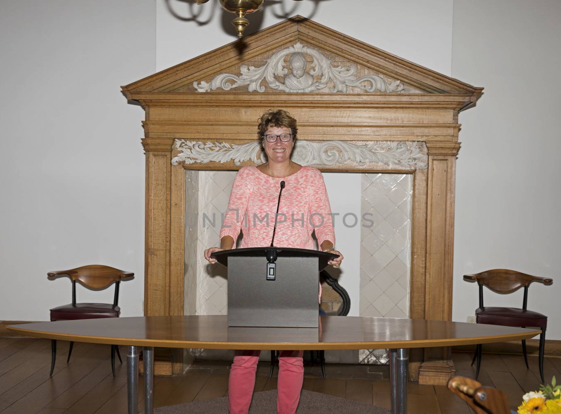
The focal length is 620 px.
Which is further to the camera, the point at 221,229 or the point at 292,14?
the point at 292,14

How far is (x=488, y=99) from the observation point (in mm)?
5028

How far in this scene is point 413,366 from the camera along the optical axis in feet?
14.2

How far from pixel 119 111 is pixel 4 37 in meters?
1.22

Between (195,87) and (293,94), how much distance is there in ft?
2.27

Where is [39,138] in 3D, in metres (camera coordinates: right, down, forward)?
(-2.06, -0.59, 5.31)

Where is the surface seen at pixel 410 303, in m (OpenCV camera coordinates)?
(0.92, 0.68, 4.40)

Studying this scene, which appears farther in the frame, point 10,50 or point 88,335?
point 10,50

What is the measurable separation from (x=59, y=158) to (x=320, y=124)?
2.38 meters

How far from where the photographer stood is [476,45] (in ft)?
16.6

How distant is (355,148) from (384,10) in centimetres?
111

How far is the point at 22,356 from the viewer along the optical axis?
4.80 metres

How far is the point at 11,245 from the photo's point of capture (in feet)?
17.6

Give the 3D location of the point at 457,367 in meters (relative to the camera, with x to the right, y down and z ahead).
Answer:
(1.34, 1.22, 4.70)

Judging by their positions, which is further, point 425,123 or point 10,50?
point 10,50

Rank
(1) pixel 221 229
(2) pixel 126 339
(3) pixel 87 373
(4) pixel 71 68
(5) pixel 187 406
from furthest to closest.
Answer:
1. (4) pixel 71 68
2. (3) pixel 87 373
3. (5) pixel 187 406
4. (1) pixel 221 229
5. (2) pixel 126 339

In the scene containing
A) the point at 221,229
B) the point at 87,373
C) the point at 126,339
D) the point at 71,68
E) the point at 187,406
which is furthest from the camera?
the point at 71,68

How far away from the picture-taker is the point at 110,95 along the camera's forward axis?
5234 mm

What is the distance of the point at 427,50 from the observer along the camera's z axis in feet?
14.6

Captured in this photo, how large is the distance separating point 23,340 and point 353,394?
2.98 meters

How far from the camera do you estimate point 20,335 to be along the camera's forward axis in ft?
17.7

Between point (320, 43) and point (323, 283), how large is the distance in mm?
1763

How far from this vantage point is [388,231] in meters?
4.60
